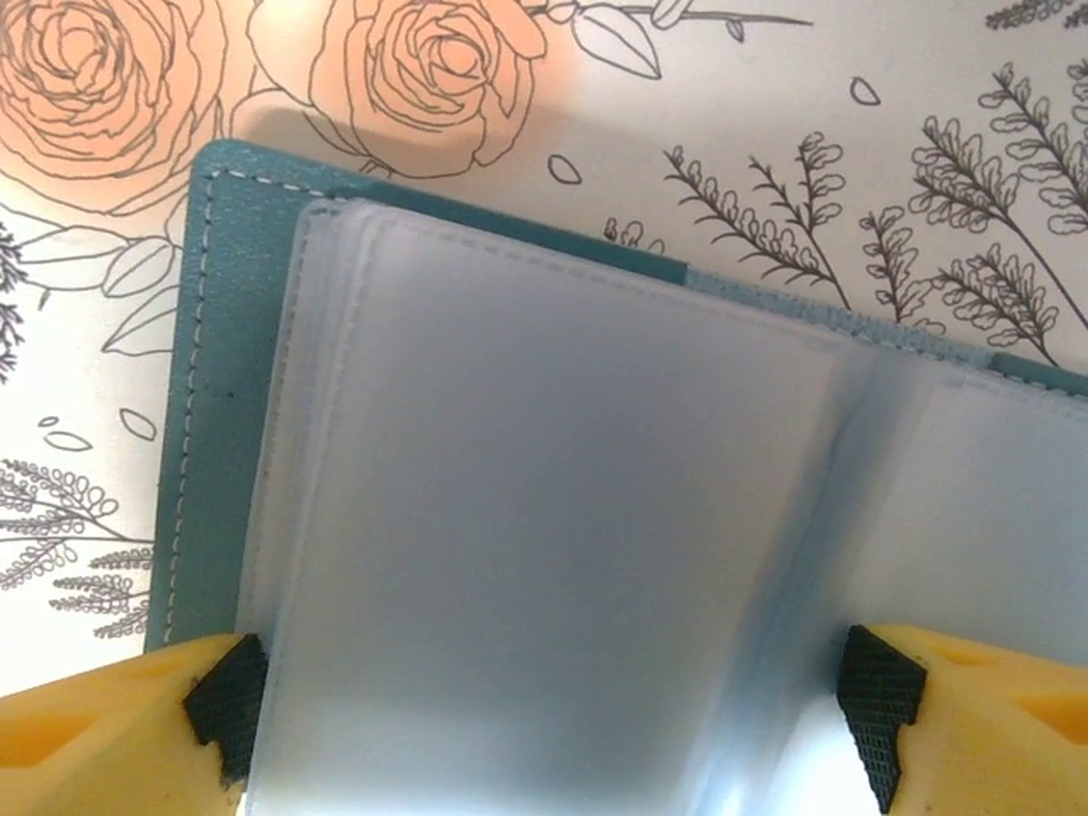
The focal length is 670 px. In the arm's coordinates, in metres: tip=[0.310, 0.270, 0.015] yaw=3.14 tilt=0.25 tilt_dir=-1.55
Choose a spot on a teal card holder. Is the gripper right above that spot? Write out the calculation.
Teal card holder: pixel (187, 391)
Spot straight below the gripper: (557, 660)
Error right in the image ≈ -0.047 m
Error up in the image ≈ 0.040 m
Image right, in the arm's axes = (cos(yaw), sin(yaw)) = (cos(3.14), sin(3.14)) = (-1.000, 0.002)
Image up, in the arm's axes = (-sin(yaw), cos(yaw)) = (-0.002, -1.000)
Move = error right * image right + error up * image up = -0.047 * (-1.000, 0.002) + 0.040 * (-0.002, -1.000) = (0.047, -0.040) m
Goal = tip + move = (0.310, 0.270) + (0.047, -0.040) = (0.357, 0.230) m
Distance to move = sqrt(0.047^2 + (-0.040)^2) = 0.062 m
Lined up (within 0.02 m)? 0.062 >= 0.02, so no
